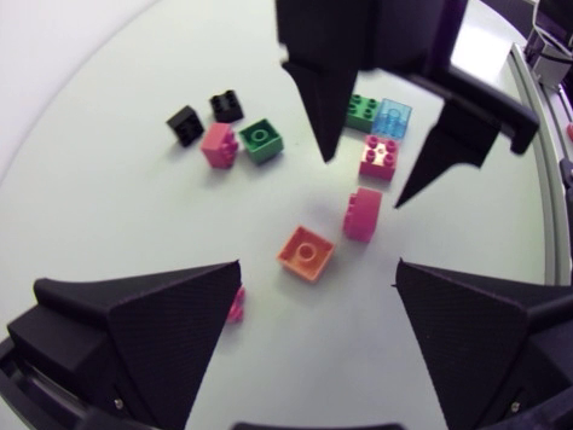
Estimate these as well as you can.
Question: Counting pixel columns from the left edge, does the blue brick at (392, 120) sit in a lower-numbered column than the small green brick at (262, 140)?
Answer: No.

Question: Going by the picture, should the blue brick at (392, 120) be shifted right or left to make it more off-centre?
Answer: Right.

